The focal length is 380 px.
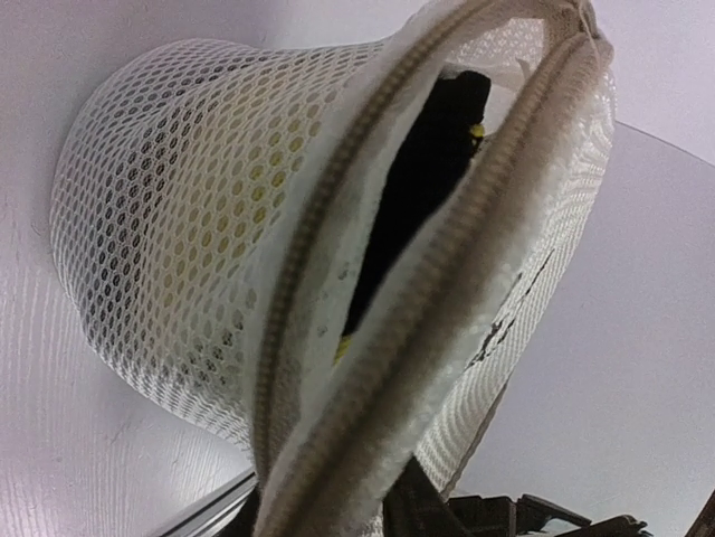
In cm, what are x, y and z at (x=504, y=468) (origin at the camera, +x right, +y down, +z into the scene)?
(34.3, 45.1, 71.0)

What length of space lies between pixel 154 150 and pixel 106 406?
0.15m

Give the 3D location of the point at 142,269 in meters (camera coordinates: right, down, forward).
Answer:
(-0.058, 0.002, 0.097)

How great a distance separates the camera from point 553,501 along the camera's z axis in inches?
26.08

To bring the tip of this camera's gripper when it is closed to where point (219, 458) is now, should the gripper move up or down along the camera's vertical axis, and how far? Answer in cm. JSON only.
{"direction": "down", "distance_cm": 12.4}

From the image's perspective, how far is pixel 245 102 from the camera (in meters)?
0.09

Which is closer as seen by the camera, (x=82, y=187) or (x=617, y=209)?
(x=82, y=187)

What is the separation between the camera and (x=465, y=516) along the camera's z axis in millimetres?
184

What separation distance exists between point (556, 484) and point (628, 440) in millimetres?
189

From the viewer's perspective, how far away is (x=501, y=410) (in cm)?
72.4

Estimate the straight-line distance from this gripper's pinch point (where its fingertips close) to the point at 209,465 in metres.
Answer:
0.26

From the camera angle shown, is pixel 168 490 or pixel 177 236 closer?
pixel 177 236

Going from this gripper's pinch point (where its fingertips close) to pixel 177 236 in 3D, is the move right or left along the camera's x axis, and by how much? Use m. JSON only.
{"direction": "left", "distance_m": 0.043}

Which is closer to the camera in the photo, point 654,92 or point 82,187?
point 82,187

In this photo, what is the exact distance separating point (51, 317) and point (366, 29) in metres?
0.30

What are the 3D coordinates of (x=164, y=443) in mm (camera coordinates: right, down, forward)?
(-126, 124, 221)

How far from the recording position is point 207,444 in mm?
276

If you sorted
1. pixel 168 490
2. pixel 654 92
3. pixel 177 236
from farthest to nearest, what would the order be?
pixel 654 92
pixel 168 490
pixel 177 236

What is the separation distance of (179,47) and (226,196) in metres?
0.09

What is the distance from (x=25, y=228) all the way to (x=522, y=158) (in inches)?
5.99

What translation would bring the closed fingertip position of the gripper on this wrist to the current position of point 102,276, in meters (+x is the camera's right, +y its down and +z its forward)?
(-0.077, -0.048, 0.010)

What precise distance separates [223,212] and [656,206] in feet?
2.91

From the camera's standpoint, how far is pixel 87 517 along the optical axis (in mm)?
160

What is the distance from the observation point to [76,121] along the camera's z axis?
0.11 meters

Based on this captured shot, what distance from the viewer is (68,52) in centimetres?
9.3

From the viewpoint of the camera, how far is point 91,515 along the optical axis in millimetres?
162

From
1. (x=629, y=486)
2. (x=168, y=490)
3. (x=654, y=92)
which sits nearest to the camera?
(x=168, y=490)
